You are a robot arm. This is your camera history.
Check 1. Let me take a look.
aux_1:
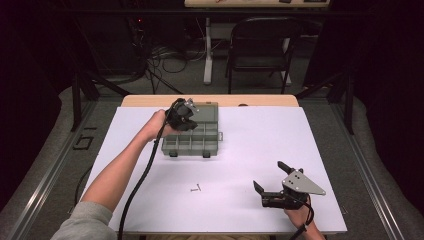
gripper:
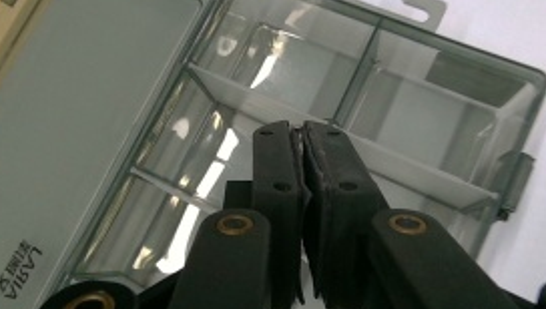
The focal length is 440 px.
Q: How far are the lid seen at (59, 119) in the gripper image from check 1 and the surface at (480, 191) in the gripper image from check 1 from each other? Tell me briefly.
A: Straight line: 0.193 m.
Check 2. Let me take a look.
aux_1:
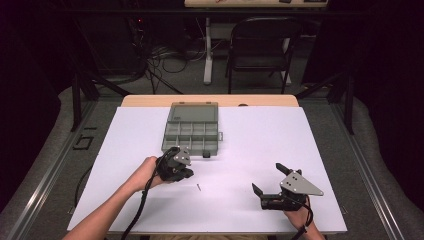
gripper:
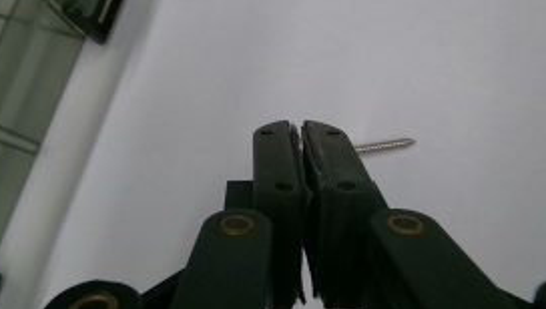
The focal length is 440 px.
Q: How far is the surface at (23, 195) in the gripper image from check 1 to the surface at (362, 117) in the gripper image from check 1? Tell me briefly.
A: About 0.168 m apart.
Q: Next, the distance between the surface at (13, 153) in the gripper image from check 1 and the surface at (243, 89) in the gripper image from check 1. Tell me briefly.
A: Just about 0.133 m.
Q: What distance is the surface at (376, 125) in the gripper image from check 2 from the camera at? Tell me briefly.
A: Roughly 0.157 m.
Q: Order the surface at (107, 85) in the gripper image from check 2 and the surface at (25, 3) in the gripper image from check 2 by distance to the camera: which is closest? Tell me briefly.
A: Should be the surface at (25, 3) in the gripper image from check 2.
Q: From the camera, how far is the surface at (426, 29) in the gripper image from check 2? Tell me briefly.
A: Its depth is about 0.164 m.
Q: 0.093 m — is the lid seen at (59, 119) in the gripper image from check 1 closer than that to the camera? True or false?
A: False
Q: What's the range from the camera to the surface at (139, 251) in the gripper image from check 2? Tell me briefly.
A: The depth is 0.151 m.
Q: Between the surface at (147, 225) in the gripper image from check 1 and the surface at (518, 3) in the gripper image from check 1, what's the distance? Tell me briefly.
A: Looks like 0.205 m.
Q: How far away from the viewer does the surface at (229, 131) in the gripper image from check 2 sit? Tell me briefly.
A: It's about 0.159 m away.
